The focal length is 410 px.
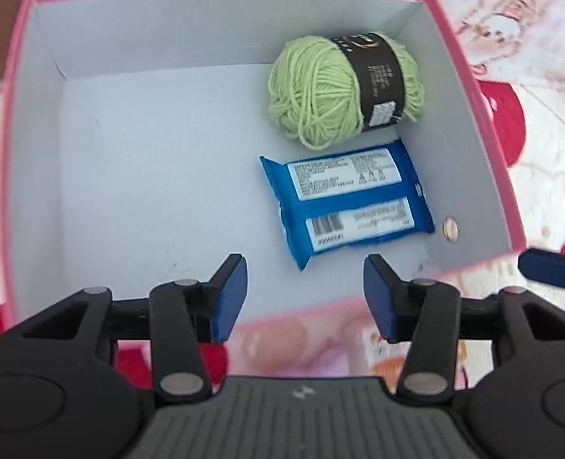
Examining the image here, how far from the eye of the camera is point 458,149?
0.886 feet

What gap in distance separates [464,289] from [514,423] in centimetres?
29.9

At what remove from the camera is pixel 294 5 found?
0.830ft

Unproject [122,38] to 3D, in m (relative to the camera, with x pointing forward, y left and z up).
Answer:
(0.250, 0.113, 0.129)

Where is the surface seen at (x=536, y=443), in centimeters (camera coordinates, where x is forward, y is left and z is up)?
(4.6, -3.5, -3.3)

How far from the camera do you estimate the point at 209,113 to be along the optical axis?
305 millimetres

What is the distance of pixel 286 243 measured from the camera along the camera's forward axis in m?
0.297

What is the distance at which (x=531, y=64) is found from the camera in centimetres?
36.8

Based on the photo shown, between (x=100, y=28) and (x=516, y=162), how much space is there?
392 millimetres

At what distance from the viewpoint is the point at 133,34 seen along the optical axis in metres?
0.249

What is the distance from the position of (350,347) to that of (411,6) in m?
0.254

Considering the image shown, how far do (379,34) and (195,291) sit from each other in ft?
0.849

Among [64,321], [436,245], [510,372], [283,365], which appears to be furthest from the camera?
[436,245]

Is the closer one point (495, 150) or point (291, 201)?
point (495, 150)

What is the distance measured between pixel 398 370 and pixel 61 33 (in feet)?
1.066

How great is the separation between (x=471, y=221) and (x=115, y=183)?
0.251 metres

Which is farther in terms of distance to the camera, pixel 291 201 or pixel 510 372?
pixel 291 201

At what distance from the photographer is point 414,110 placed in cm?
29.3

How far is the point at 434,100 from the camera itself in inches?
11.18

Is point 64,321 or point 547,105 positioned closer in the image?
point 64,321

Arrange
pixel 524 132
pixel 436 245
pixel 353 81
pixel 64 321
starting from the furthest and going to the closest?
pixel 524 132 → pixel 436 245 → pixel 353 81 → pixel 64 321

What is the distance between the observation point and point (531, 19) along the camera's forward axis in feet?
1.007

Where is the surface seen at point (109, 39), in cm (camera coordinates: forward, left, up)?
(24.8, 12.3, 12.7)
